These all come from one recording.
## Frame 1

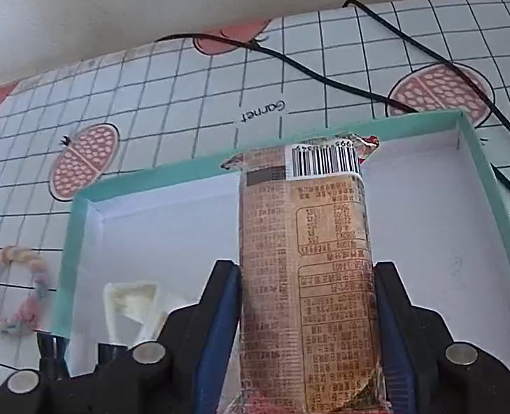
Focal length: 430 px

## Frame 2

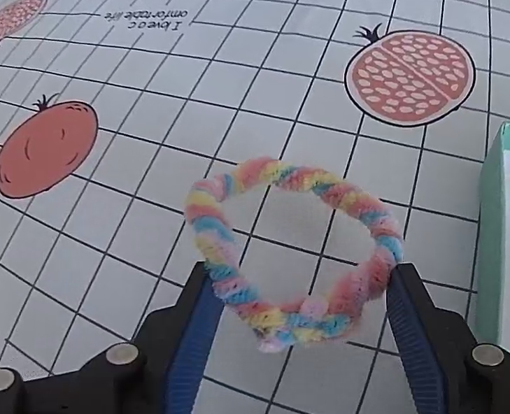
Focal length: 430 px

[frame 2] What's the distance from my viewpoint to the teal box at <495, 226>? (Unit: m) 0.128 meters
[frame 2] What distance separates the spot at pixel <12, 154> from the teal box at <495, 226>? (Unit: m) 0.244 meters
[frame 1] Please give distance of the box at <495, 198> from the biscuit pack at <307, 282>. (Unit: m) 0.117 meters
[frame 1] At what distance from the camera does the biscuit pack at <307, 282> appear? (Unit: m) 0.114 meters
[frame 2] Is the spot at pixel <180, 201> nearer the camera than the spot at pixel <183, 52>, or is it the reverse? the spot at pixel <180, 201>
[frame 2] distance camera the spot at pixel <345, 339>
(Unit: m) 0.146 meters
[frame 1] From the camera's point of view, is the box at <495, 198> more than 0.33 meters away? no
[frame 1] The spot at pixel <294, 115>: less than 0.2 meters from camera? no
